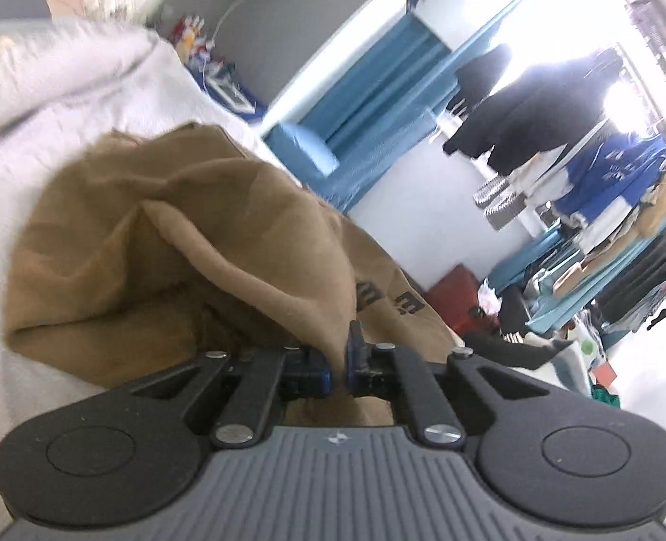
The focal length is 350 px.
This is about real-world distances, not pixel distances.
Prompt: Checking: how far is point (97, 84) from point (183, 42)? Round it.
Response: 0.8 meters

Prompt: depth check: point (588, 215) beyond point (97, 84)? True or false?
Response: True

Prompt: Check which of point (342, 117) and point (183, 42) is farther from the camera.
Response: Point (342, 117)

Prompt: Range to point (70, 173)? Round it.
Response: 0.3 meters

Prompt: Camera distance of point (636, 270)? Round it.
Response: 1.5 meters

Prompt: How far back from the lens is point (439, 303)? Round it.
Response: 2.4 meters

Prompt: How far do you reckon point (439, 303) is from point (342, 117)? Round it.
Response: 1.4 meters

